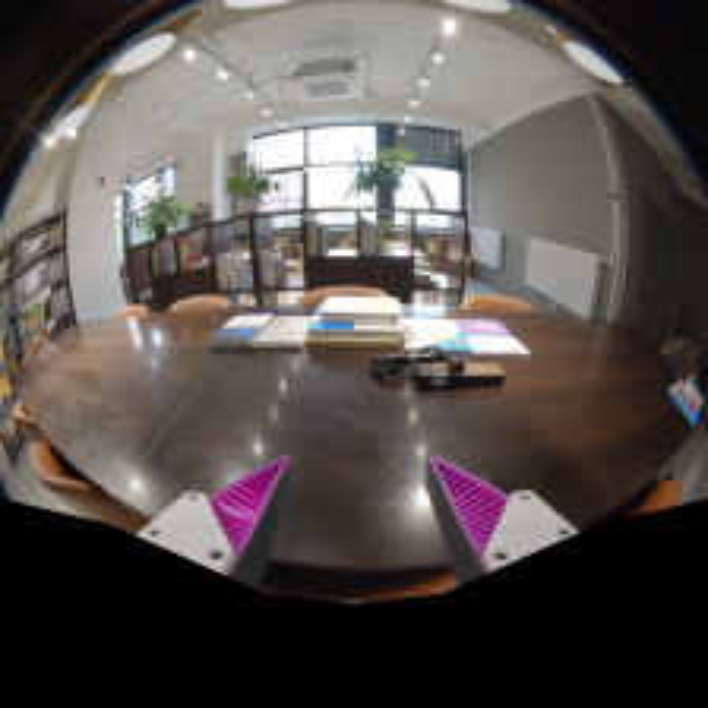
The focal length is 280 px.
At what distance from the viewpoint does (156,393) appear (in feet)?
1.887

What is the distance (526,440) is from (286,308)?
101.5cm

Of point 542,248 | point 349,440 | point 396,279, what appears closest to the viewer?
point 349,440

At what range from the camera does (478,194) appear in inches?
181.24

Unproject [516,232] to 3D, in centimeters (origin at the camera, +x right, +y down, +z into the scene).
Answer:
(254.6, -189.6, 348.3)

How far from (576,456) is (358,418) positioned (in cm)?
45.2

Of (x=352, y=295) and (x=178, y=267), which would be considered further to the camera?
(x=178, y=267)

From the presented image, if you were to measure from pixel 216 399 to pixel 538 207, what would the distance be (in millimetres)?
4153

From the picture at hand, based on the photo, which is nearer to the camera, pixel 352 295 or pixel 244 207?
pixel 352 295

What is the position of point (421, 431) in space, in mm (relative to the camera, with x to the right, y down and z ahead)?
(123, 143, 482)

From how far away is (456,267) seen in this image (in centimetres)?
192.8

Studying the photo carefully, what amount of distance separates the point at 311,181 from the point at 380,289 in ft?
16.589

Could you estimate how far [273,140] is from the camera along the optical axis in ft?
15.975

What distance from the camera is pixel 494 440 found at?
0.443 metres

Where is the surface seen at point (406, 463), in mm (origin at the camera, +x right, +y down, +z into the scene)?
(83, 178, 418)

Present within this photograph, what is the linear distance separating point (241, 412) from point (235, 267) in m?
1.862

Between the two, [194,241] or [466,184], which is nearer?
[194,241]

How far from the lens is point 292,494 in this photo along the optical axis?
1.186 ft

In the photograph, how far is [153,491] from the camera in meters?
0.322

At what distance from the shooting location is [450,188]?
5226 millimetres

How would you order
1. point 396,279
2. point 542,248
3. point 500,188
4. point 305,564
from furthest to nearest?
point 500,188
point 542,248
point 396,279
point 305,564

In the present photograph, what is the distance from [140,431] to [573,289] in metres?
3.531

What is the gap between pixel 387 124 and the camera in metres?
4.629
